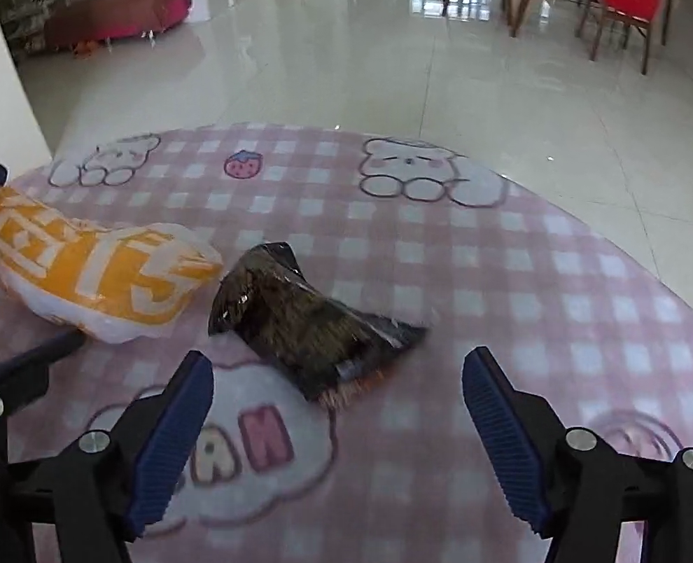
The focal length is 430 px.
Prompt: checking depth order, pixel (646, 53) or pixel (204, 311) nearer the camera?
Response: pixel (204, 311)

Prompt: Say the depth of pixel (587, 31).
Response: 223.7 centimeters

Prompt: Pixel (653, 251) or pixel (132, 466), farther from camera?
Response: pixel (653, 251)

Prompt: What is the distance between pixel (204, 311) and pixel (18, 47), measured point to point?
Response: 386.8 centimeters

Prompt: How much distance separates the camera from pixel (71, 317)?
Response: 13.8 centimeters

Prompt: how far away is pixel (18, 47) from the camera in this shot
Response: 235.0 centimeters

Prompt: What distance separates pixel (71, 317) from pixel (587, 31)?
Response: 320.8 centimeters

